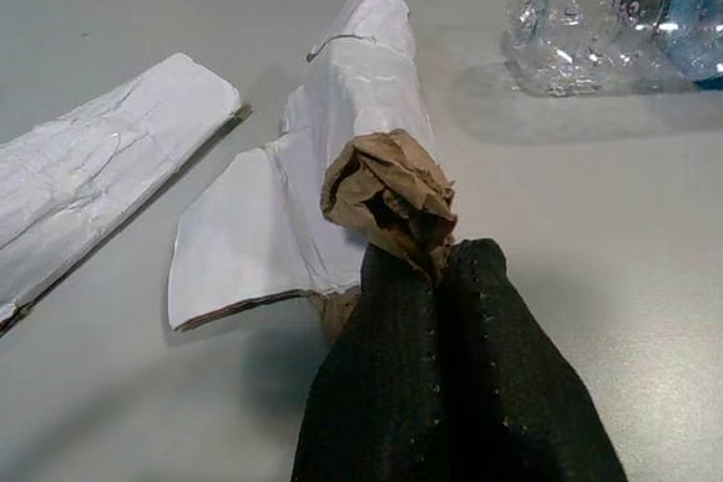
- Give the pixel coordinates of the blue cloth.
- no blue cloth in view
